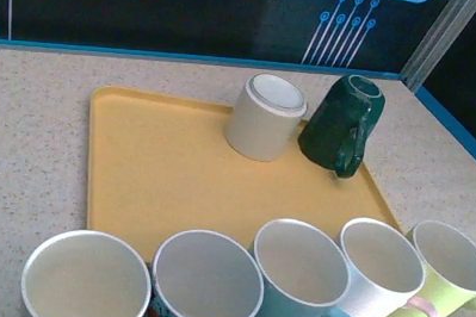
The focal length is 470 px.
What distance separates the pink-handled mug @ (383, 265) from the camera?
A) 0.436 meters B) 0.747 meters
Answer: A)
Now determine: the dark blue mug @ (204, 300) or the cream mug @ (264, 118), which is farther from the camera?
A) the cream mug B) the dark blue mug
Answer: A)
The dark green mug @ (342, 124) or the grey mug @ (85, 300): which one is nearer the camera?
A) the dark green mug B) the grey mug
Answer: B)
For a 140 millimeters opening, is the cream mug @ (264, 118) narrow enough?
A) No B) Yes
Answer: B)
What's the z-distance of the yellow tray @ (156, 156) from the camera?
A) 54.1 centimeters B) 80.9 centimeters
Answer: A)
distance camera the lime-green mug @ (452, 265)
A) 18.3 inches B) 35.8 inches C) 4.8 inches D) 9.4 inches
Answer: A)
